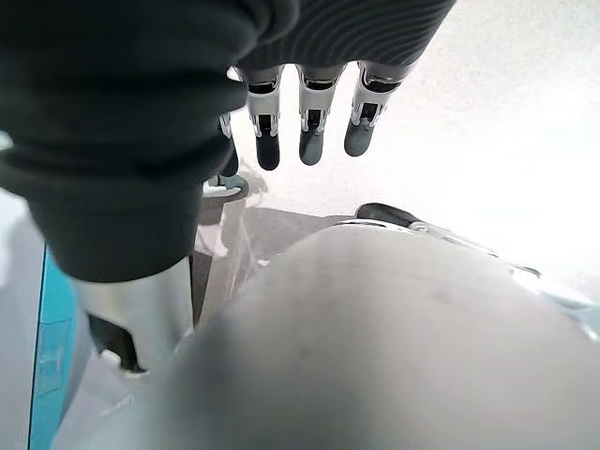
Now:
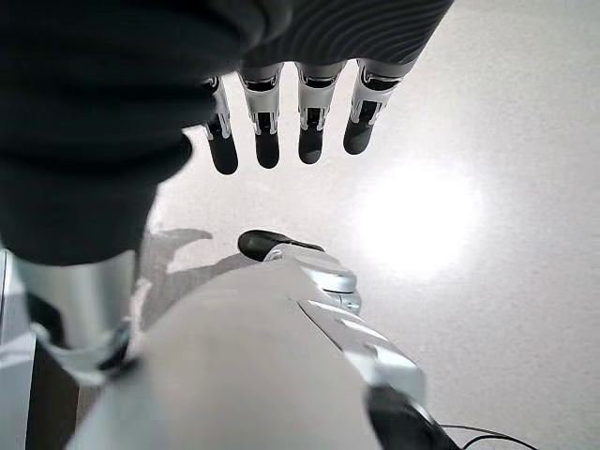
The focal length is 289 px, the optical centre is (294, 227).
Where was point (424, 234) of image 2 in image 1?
[590, 250]
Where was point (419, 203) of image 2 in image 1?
[595, 211]
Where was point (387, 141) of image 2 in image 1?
[569, 123]
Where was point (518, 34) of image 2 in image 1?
out of view
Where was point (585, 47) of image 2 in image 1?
out of view
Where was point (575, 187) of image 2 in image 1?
out of view
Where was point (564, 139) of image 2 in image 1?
out of view
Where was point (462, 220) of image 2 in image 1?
out of view
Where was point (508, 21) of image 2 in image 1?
out of view
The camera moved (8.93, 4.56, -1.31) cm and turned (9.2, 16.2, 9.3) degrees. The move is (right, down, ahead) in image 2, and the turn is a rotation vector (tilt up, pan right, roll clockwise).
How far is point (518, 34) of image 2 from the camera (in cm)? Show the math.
In image 1: out of view, so can't triangulate
Depth ≈ 73.5 cm
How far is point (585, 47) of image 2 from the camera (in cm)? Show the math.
In image 1: out of view, so can't triangulate
Depth ≈ 73.0 cm
